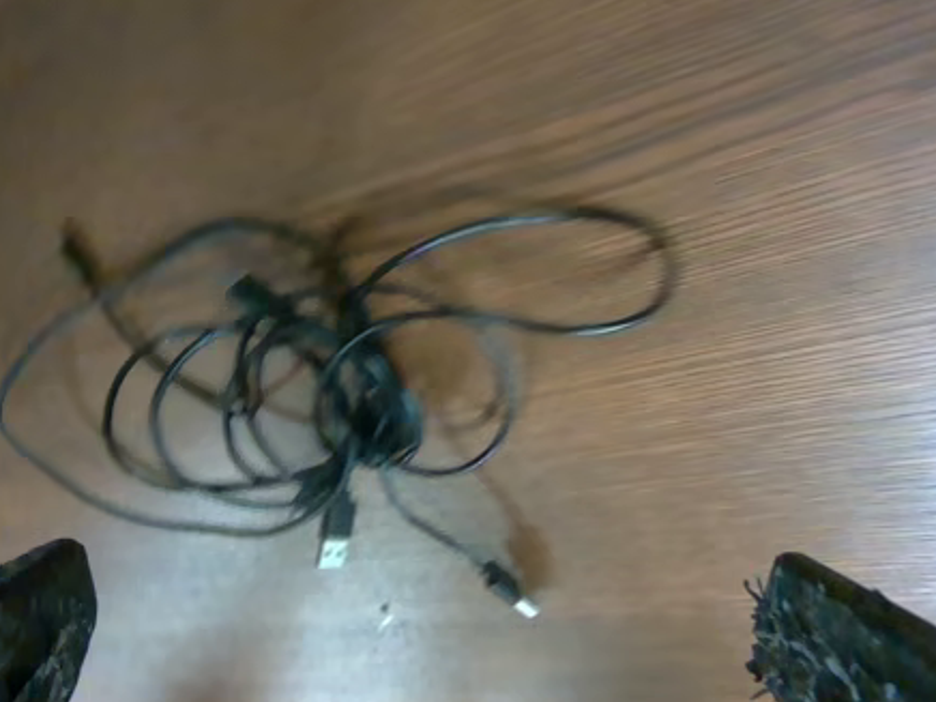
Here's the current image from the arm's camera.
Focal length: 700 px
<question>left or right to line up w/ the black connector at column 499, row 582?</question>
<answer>right</answer>
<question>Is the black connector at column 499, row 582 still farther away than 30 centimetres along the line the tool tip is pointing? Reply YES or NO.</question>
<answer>NO</answer>
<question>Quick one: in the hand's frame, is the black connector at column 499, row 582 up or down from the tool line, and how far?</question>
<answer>16.8 centimetres down</answer>
